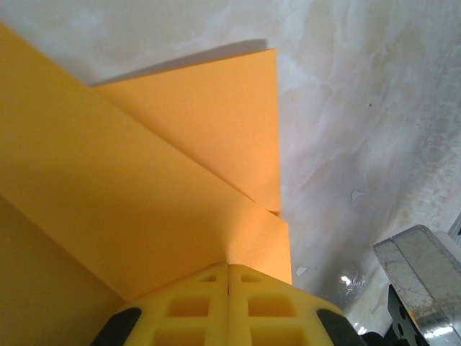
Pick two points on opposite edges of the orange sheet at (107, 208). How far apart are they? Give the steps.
True size ≈ 3.0 cm
Edges: (74, 256), (157, 137)
Size in pixels = √((157 - 74)² + (256 - 137)²) = 145 px
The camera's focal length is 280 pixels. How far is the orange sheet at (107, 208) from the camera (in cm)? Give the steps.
Depth = focal length × true size / size in pixels = 280 × 3.0 / 145 = 5.8 cm
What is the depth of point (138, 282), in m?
0.070
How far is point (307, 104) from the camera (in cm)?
10.1
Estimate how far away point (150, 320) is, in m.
0.060
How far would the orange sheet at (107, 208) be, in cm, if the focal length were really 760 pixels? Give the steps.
Depth = focal length × true size / size in pixels = 760 × 3.0 / 145 = 15.7 cm
